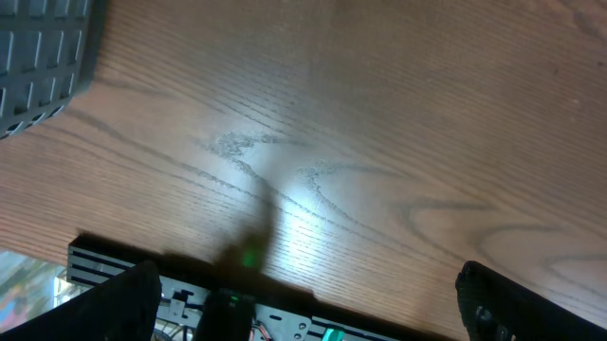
i need the depth for the spot at pixel [104, 18]
(in inches) Depth: 11.0in.
Of the spot at pixel [131, 310] and the spot at pixel [15, 302], which has the smaller depth? I'd say the spot at pixel [131, 310].
Is it more than 30in from the camera to the spot at pixel [38, 301]? True or false? false
What is the distance between the camera and the spot at pixel [442, 113] in inches? 12.1in, roughly.
